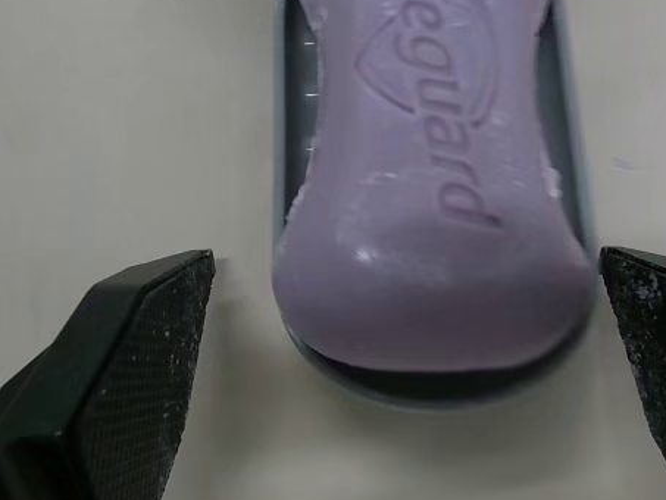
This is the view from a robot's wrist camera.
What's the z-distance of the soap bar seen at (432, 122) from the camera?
0.08 m, roughly.
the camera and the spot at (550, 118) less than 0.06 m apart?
nope
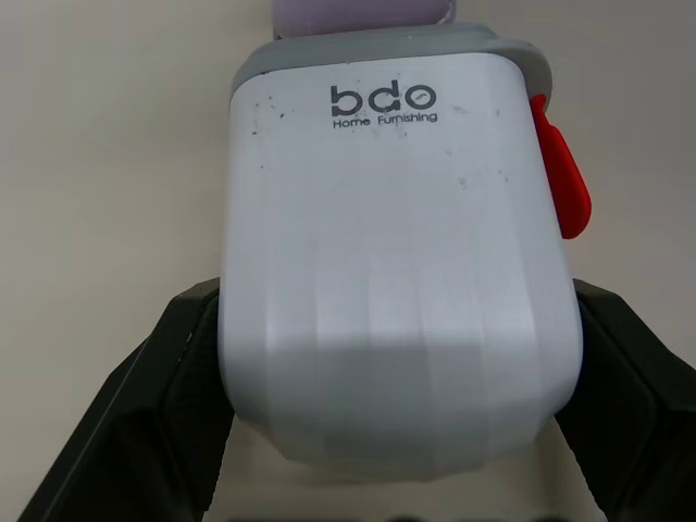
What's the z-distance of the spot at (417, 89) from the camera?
0.08 m, roughly.
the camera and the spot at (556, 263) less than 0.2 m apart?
yep
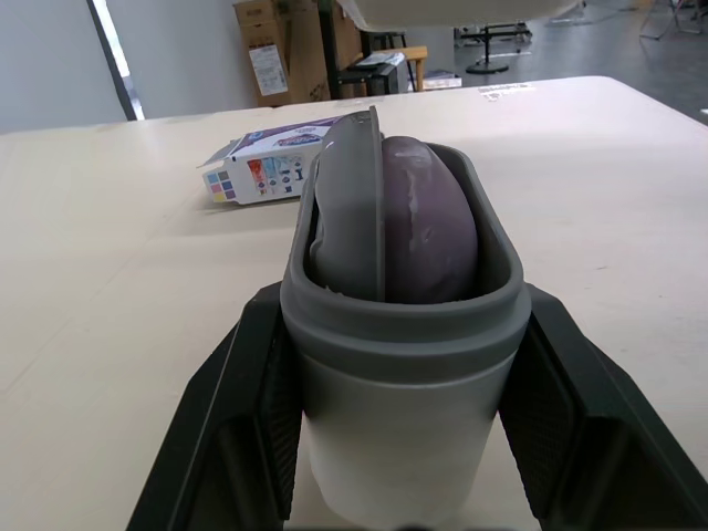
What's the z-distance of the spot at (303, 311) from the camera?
0.07 m, roughly.
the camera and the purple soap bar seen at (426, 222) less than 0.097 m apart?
yep
